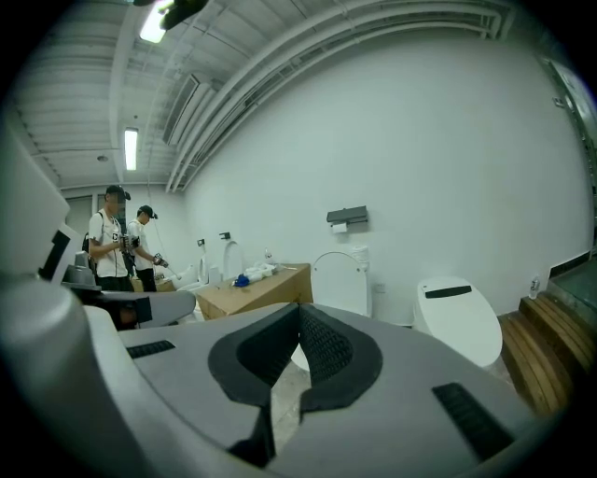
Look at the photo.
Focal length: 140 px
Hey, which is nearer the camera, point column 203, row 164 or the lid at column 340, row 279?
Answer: The lid at column 340, row 279
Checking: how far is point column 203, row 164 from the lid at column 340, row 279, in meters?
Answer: 3.04 meters
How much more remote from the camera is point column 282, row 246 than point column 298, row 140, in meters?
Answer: 0.29 meters
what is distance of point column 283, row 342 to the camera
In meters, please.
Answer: 0.08 meters
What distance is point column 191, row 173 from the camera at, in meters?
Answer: 2.58 meters
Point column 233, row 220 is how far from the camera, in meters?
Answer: 1.87 meters
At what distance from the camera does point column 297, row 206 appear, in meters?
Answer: 1.26 meters
